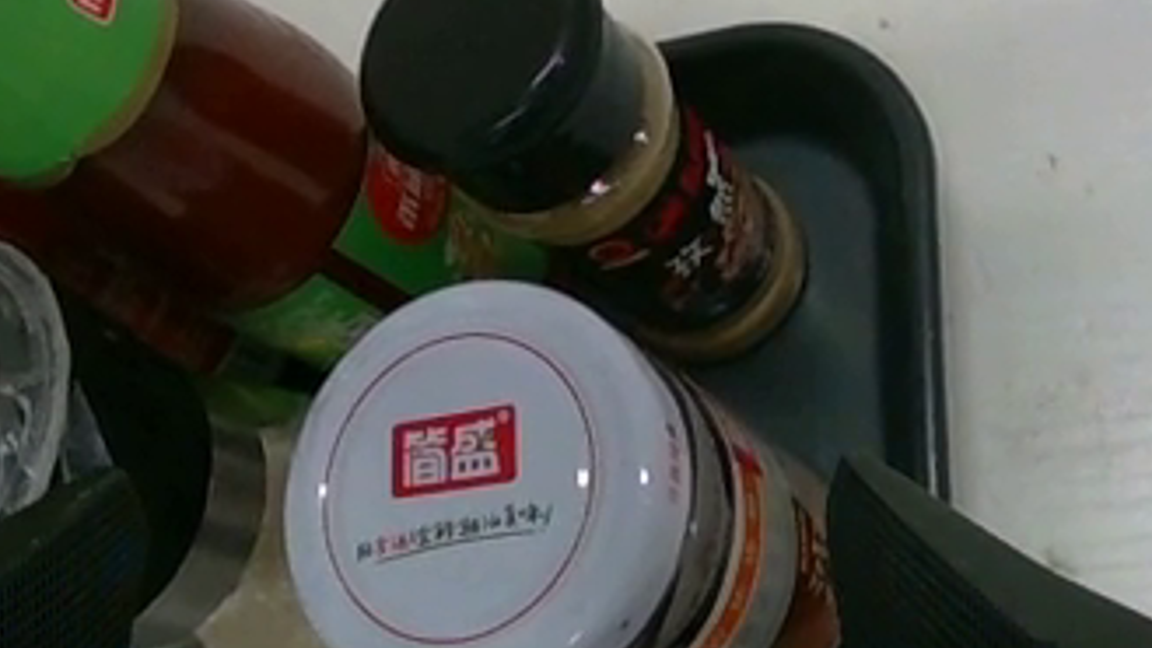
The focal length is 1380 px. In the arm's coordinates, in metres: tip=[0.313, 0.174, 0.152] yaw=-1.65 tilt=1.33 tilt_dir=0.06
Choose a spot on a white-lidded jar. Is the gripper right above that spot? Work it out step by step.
White-lidded jar: pixel (540, 530)
Spot straight below the gripper: (651, 573)
Error right in the picture: about -0.013 m
Error up in the picture: about 0.006 m
Picture right, in the arm's axes = (cos(yaw), sin(yaw)) = (cos(-1.65), sin(-1.65)) = (-0.079, -0.997)
Picture up, in the arm's axes = (-sin(yaw), cos(yaw)) = (0.997, -0.079)
Move = error right * picture right + error up * picture up = -0.013 * (-0.079, -0.997) + 0.006 * (0.997, -0.079) = (0.007, 0.012) m
New position = tip + move = (0.313, 0.174) + (0.007, 0.012) = (0.320, 0.186) m
Distance to move = sqrt(0.007^2 + 0.012^2) = 0.014 m
Lined up (within 0.02 m)? 0.014 < 0.02, so yes
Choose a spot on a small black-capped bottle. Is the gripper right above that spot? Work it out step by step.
Small black-capped bottle: pixel (502, 82)
Spot straight below the gripper: (651, 573)
Error right in the picture: about -0.012 m
Error up in the picture: about 0.069 m
Picture right, in the arm's axes = (cos(yaw), sin(yaw)) = (cos(-1.65), sin(-1.65)) = (-0.079, -0.997)
Picture up, in the arm's axes = (-sin(yaw), cos(yaw)) = (0.997, -0.079)
Move = error right * picture right + error up * picture up = -0.012 * (-0.079, -0.997) + 0.069 * (0.997, -0.079) = (0.070, 0.007) m
New position = tip + move = (0.313, 0.174) + (0.070, 0.007) = (0.383, 0.181) m
Distance to move = sqrt(0.070^2 + 0.007^2) = 0.070 m
Lined up (within 0.02 m)? 0.070 >= 0.02, so no
